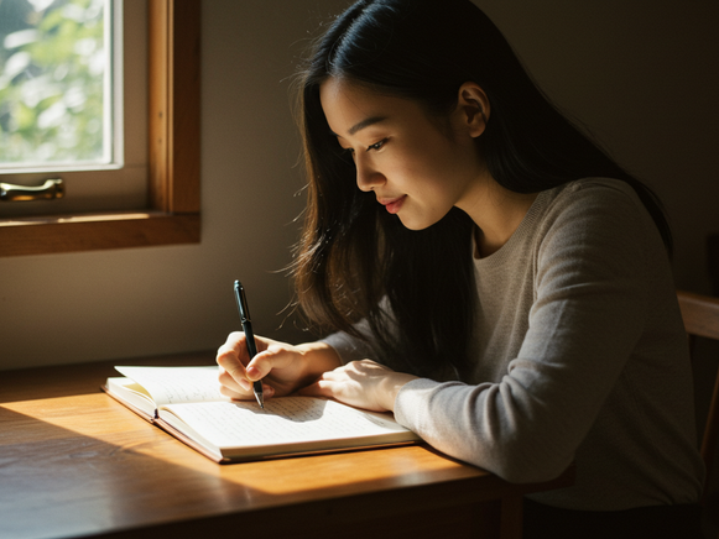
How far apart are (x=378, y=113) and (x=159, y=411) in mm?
515

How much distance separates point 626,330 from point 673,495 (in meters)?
0.29

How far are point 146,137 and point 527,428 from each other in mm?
1016

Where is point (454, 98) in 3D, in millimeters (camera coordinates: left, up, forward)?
(-135, 243, 1270)

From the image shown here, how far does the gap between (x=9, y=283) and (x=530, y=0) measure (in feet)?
4.06

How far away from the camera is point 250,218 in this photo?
176 centimetres

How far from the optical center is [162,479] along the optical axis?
3.36 feet

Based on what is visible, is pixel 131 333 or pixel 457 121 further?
pixel 131 333

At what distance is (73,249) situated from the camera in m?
1.58

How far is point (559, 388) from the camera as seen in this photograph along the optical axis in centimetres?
103

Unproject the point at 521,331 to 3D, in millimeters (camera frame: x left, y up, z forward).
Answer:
(-240, -92, 1324)

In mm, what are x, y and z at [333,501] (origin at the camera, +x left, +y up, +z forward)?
(28, -248, 961)

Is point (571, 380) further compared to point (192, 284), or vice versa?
point (192, 284)

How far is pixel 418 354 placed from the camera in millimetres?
1493

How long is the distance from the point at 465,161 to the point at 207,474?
586 mm

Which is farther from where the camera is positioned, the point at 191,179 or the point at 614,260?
the point at 191,179

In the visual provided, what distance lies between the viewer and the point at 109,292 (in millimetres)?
1653

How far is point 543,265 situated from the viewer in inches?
45.6

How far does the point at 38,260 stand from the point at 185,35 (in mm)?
477

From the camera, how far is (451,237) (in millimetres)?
1526

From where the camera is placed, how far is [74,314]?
163 centimetres

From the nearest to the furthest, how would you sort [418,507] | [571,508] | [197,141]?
[418,507]
[571,508]
[197,141]

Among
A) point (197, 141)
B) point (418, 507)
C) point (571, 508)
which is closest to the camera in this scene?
point (418, 507)
